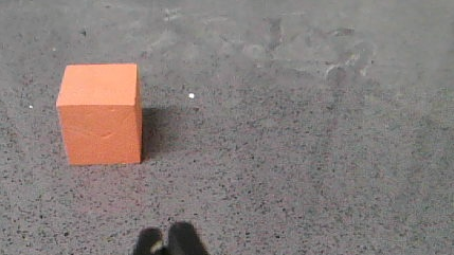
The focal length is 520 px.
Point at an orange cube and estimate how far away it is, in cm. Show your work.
Pixel: (98, 106)
Edge pixels: (97, 65), (100, 163)
Size in pixels = sqrt((100 - 97)^2 + (163 - 65)^2) = 98 px
Physical size: about 8.1 cm
Distance = focal length * physical size / size in pixels = 520 * 8.1 / 98 = 43.0 cm
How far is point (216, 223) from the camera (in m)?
0.374
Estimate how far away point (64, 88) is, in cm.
40.7
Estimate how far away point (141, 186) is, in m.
0.406
